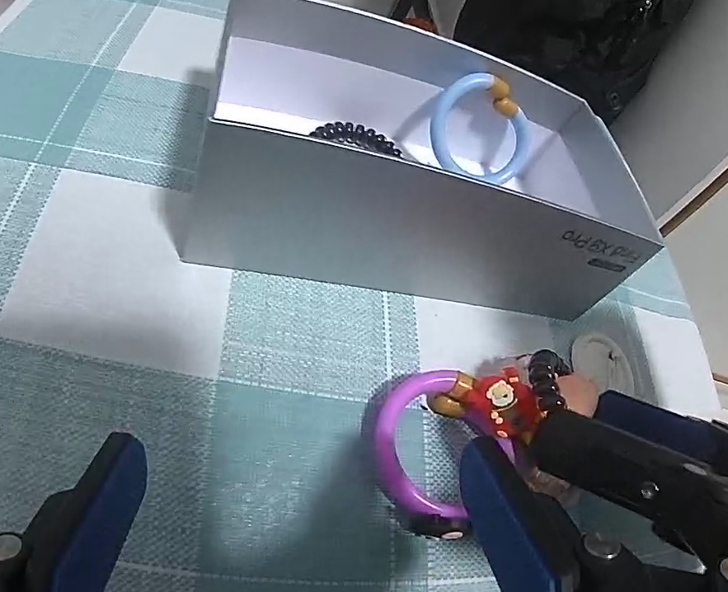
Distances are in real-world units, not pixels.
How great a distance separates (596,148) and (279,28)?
0.519 ft

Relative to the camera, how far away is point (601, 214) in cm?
22.1

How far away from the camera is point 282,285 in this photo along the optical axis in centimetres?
17.7

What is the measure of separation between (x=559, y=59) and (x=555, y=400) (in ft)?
1.512

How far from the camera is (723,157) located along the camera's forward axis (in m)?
0.394

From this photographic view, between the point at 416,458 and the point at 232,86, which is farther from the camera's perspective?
the point at 232,86

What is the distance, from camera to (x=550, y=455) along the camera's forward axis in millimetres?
129

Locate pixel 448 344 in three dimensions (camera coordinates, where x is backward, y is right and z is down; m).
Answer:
(-0.194, 0.033, 0.018)

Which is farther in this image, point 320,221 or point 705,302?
point 705,302

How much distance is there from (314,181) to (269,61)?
0.097m

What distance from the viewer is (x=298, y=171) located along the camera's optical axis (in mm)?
138

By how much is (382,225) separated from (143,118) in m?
0.118

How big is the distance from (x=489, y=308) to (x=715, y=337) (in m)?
0.727

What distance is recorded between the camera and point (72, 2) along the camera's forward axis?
0.221m

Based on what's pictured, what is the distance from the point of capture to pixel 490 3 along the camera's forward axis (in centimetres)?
54.8

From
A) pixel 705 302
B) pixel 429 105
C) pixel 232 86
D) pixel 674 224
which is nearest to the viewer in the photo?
pixel 232 86

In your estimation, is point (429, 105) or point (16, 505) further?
point (429, 105)

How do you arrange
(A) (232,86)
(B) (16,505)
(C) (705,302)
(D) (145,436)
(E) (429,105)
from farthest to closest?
(C) (705,302), (E) (429,105), (A) (232,86), (D) (145,436), (B) (16,505)

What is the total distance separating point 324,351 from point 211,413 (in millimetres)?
45

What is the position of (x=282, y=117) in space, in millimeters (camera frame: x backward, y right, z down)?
(-224, -36, -83)

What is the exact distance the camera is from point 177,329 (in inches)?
6.01

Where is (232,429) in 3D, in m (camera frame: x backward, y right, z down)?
(-0.143, -0.038, 0.040)

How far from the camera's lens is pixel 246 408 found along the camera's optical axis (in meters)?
0.148
